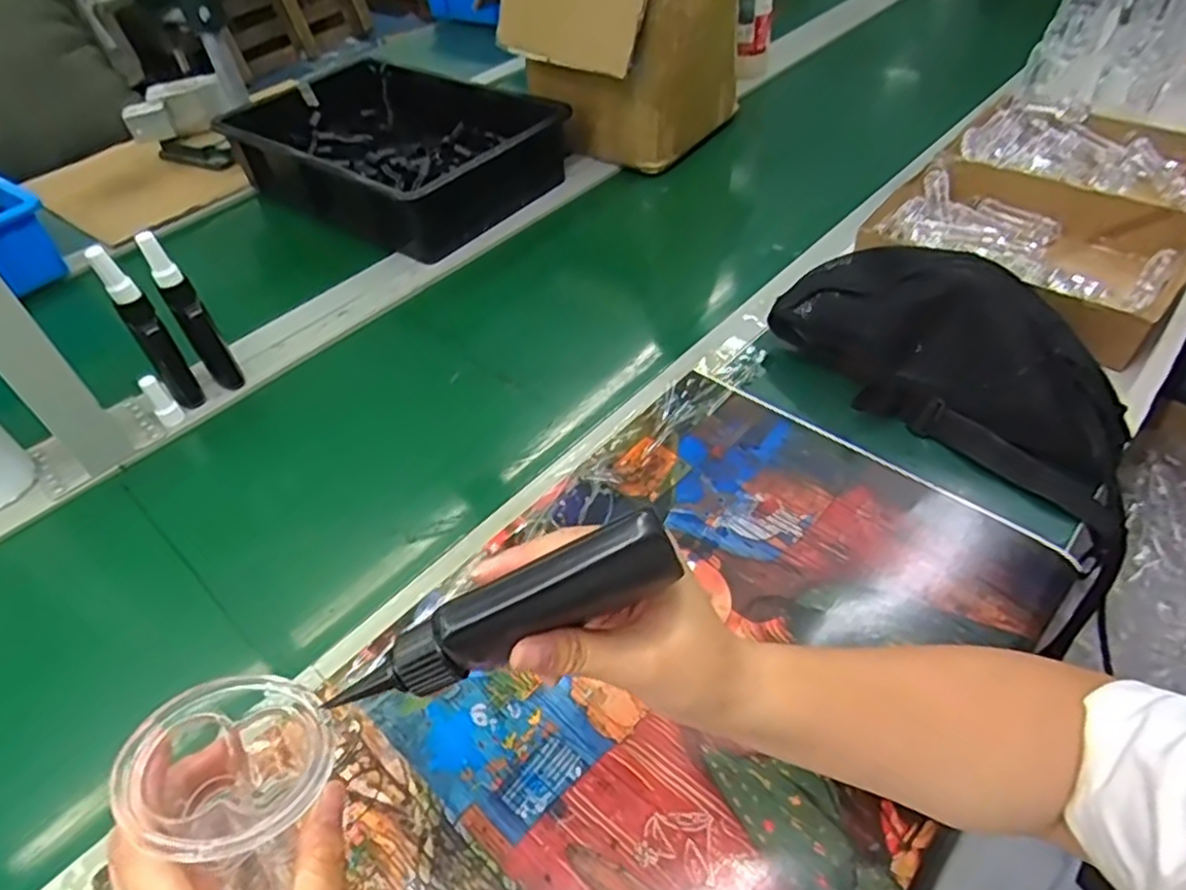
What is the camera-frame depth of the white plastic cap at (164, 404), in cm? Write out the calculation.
Edge pixels: (142, 377), (178, 424)
True span parallel to the image plane ≈ 5.4 cm
Span in the image = √((178 - 142)² + (424 - 377)²) = 59 px
Focal length ≈ 710 px
Depth = focal length × true span / span in the image = 710 × 5.4 / 59 = 65.0 cm
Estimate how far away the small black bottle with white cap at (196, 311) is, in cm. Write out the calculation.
Edge pixels: (141, 232), (236, 389)
True span parallel to the image plane ≈ 16.5 cm
Span in the image = √((236 - 141)² + (389 - 232)²) = 184 px
Depth = focal length × true span / span in the image = 710 × 16.5 / 184 = 63.7 cm
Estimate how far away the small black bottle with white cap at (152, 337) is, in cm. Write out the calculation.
Edge pixels: (93, 244), (196, 407)
True span parallel to the image plane ≈ 16.9 cm
Span in the image = √((196 - 93)² + (407 - 244)²) = 193 px
Depth = focal length × true span / span in the image = 710 × 16.9 / 193 = 62.2 cm
